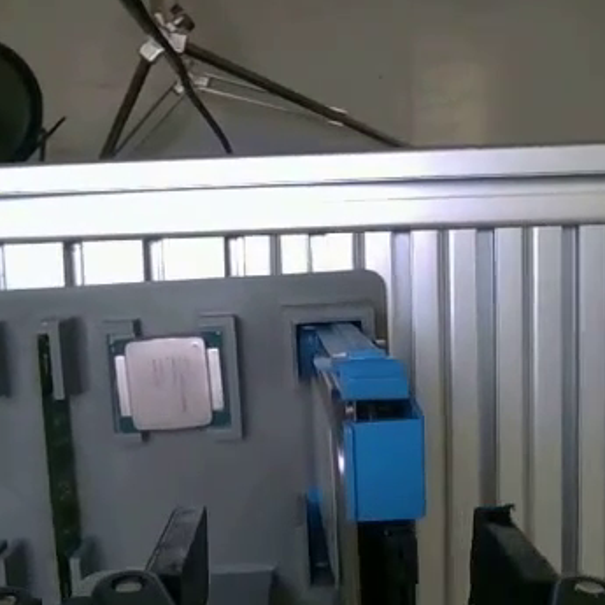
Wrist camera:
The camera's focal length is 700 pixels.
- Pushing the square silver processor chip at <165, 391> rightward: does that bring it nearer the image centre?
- yes
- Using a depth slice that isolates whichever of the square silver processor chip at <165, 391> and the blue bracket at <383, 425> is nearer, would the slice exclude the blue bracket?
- no
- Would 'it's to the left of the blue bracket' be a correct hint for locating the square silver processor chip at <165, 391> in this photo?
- yes
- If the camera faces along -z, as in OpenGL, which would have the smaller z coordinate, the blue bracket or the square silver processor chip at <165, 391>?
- the square silver processor chip
